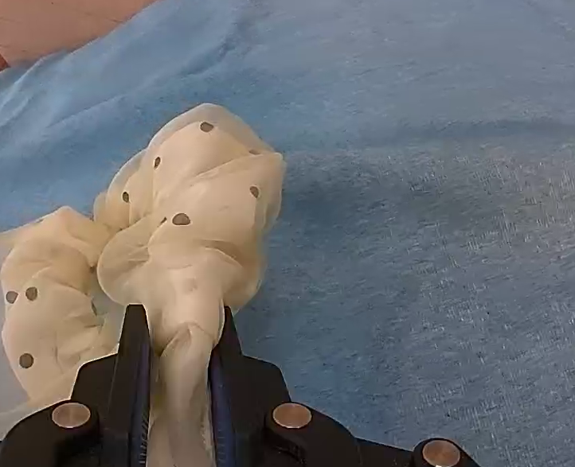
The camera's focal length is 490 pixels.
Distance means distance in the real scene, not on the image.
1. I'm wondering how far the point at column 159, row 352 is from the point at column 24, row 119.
32.2 centimeters
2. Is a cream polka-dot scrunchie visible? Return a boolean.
true
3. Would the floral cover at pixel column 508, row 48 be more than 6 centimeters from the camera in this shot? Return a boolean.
I can't tell, because I don't see any floral cover.
